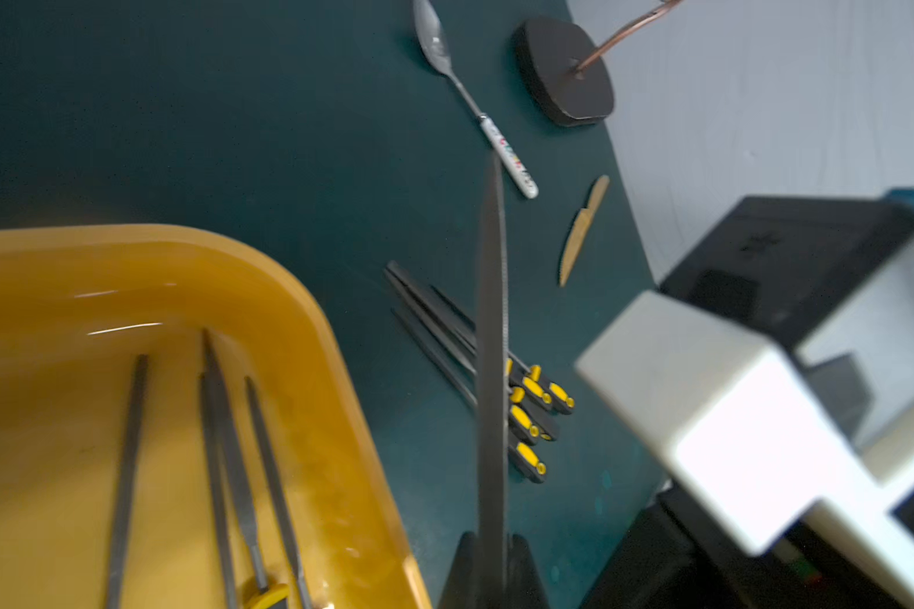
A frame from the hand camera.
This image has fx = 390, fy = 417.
(1) I want to know the distance between the gripper fingertips and the spoon at pixel (429, 32). Report lengths in millimeters.
Solution: 376 millimeters
